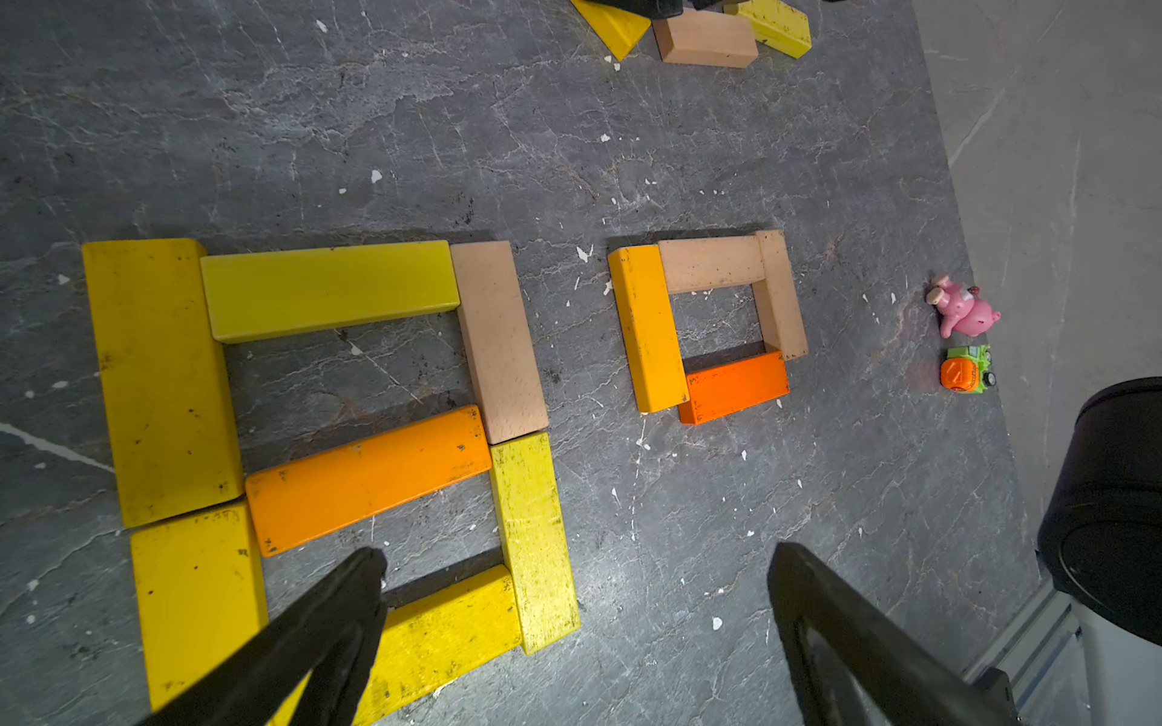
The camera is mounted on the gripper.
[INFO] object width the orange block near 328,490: 1.1in.
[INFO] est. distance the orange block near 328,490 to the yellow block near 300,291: 2.9in.
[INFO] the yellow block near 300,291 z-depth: 6.3in.
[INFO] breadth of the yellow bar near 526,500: 1.2in.
